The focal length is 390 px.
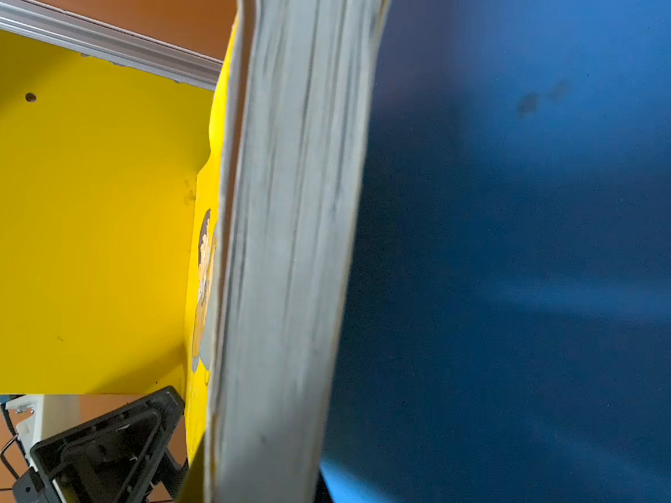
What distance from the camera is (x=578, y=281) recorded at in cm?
7.6

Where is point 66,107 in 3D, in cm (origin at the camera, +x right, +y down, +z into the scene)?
(-16.9, -8.5, 21.0)

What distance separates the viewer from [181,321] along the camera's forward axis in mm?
249

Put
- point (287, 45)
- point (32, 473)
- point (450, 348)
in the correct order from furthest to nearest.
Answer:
1. point (32, 473)
2. point (450, 348)
3. point (287, 45)

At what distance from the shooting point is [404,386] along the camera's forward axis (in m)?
0.11

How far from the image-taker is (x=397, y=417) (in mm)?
107

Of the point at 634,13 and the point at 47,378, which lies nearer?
the point at 634,13

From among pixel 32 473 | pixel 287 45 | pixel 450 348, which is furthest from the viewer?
pixel 32 473

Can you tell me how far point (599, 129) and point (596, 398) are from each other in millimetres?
40

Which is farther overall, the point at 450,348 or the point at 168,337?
the point at 168,337

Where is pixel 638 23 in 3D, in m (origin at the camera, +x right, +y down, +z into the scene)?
(0.044, -0.032, 0.067)

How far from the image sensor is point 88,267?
8.50 inches

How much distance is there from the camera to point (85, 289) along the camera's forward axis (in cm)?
21.5

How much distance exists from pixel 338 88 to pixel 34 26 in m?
0.66

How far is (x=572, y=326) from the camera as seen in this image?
7.7 cm

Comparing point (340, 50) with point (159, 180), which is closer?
point (340, 50)

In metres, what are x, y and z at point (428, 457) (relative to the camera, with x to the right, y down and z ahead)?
(0.019, 0.044, 0.099)

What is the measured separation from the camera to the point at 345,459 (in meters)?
0.12

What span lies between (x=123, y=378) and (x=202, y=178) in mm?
130

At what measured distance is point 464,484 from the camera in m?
0.09

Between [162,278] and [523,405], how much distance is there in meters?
0.22

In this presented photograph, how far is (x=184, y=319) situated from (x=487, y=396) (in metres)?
0.21

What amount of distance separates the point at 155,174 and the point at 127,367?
0.389ft
